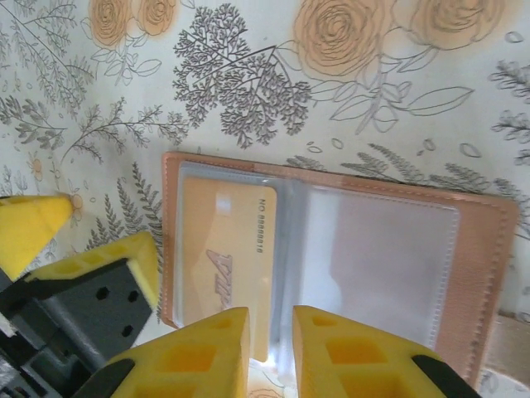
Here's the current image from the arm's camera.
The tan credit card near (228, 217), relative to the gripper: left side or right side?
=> left
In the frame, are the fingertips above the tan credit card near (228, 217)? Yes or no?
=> no
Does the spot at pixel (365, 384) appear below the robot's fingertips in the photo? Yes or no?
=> yes
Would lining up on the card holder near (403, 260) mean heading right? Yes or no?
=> yes
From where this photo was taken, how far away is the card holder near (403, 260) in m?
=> about 0.127 meters
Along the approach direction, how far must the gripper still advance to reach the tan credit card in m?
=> about 0.070 meters
